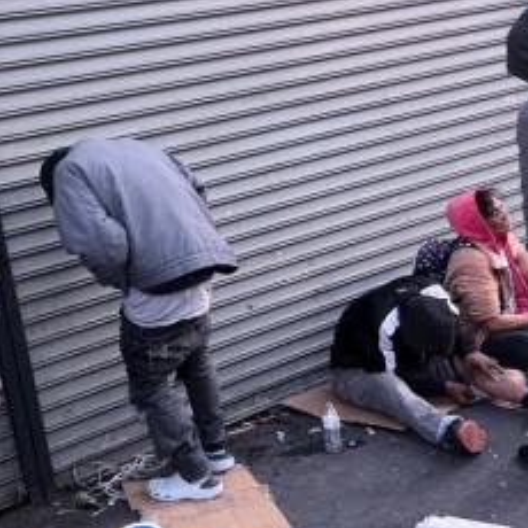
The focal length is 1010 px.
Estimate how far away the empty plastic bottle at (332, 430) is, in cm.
504.7
